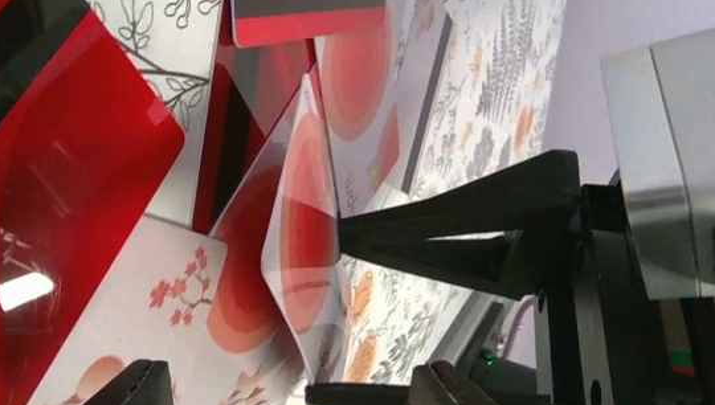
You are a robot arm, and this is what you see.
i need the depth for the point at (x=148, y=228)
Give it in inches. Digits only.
4.6
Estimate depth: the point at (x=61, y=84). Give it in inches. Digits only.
3.5
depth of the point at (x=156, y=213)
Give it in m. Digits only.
0.118
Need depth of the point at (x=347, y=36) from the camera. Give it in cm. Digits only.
18.1
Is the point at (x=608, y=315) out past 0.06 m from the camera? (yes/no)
yes
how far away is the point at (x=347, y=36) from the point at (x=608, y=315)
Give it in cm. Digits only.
10.8
